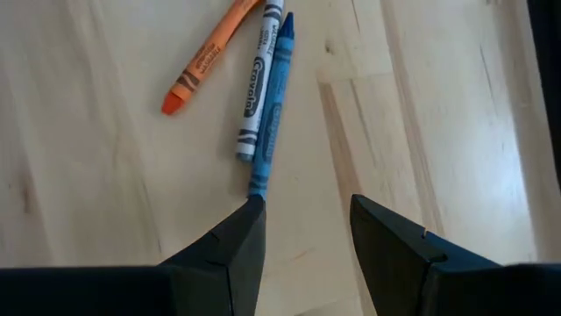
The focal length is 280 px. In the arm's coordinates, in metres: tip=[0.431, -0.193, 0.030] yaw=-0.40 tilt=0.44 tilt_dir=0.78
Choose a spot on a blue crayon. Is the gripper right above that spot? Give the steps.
Blue crayon: pixel (285, 42)
Where the gripper would land: (295, 198)
Gap right in the image ≈ -0.007 m
Gap up in the image ≈ 0.074 m
Image right, in the arm's axes = (cos(yaw), sin(yaw)) = (cos(-0.40), sin(-0.40)) = (0.921, -0.389)
Image up, in the arm's axes = (-sin(yaw), cos(yaw)) = (0.389, 0.921)
Move = gap right × image right + gap up × image up = -0.007 × (0.921, -0.389) + 0.074 × (0.389, 0.921) = (0.022, 0.071) m
Target = tip + move = (0.431, -0.193) + (0.022, 0.071) = (0.453, -0.122) m
Distance to move = √(0.022² + 0.071²) = 0.074 m
Lined up (within 0.02 m)? 0.074 ≥ 0.02, so no
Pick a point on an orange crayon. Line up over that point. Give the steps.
Orange crayon: pixel (184, 89)
Where the gripper would land: (295, 198)
Gap right in the image ≈ -0.052 m
Gap up in the image ≈ 0.049 m
Image right, in the arm's axes = (cos(yaw), sin(yaw)) = (cos(-0.40), sin(-0.40)) = (0.921, -0.389)
Image up, in the arm's axes = (-sin(yaw), cos(yaw)) = (0.389, 0.921)
Move = gap right × image right + gap up × image up = -0.052 × (0.921, -0.389) + 0.049 × (0.389, 0.921) = (-0.029, 0.065) m
Target = tip + move = (0.431, -0.193) + (-0.029, 0.065) = (0.402, -0.128) m
Distance to move = √((-0.029)² + 0.065²) = 0.071 m
Lined up before moving (within 0.02 m)? 0.071 ≥ 0.02, so no
